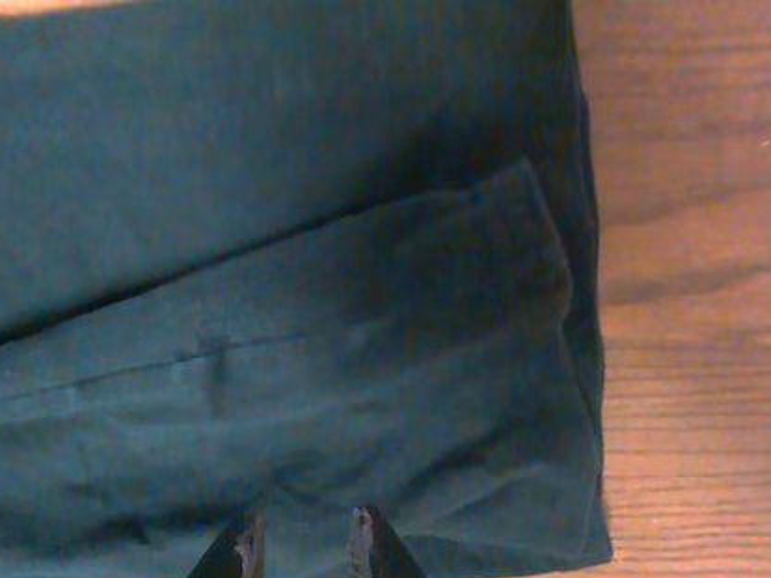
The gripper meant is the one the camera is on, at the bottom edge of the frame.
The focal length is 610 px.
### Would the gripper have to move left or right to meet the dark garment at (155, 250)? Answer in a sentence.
It's left for the dark garment at (155, 250).

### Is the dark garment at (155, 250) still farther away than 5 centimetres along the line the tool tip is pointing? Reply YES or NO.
YES

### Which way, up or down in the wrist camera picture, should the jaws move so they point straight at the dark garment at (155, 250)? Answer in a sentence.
Shift up.

